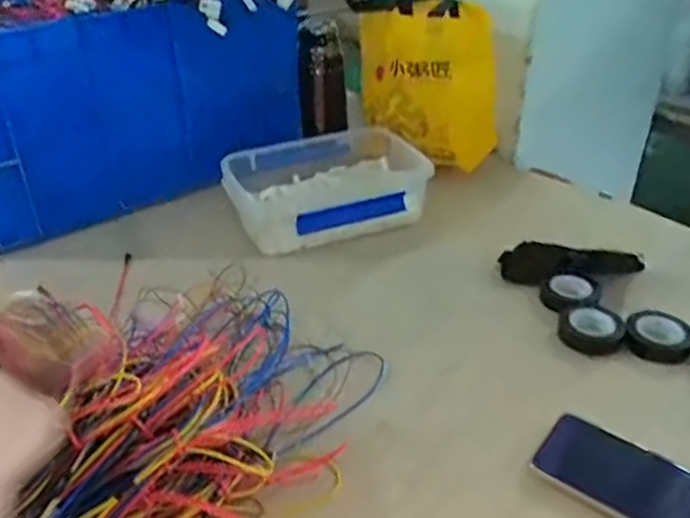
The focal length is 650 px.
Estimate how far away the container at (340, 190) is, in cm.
89.6
